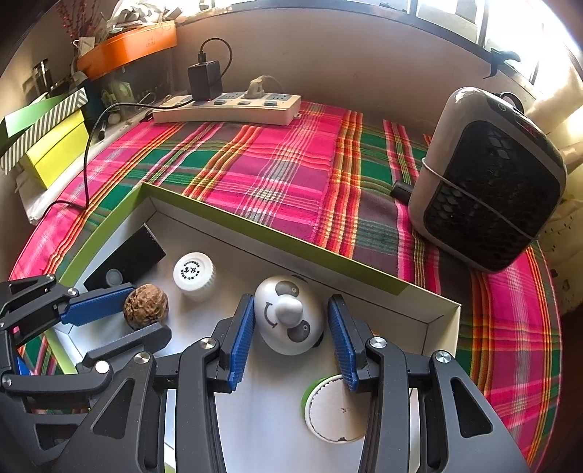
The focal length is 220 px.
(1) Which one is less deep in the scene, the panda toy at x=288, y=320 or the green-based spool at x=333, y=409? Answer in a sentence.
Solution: I'd say the green-based spool.
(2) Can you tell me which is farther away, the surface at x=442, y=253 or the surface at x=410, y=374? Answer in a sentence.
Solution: The surface at x=442, y=253 is further away.
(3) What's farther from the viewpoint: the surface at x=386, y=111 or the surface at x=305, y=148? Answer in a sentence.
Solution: The surface at x=386, y=111 is further away.
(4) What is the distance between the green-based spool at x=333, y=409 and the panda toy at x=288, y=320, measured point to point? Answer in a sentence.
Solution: My estimate is 4.8 centimeters.
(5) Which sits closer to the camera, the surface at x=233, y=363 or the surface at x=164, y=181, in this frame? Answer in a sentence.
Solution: The surface at x=233, y=363 sits closer.
